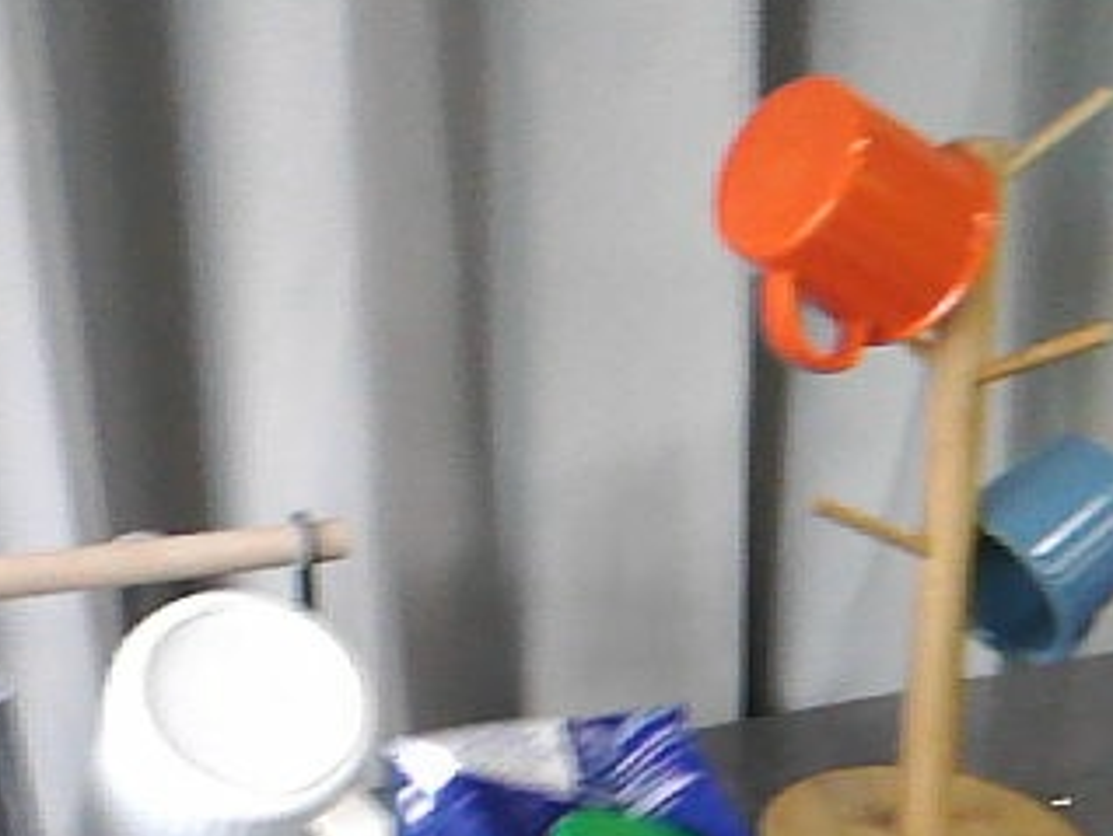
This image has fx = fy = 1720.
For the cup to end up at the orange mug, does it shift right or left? right
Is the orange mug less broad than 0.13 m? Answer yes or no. yes
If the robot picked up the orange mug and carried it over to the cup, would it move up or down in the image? down
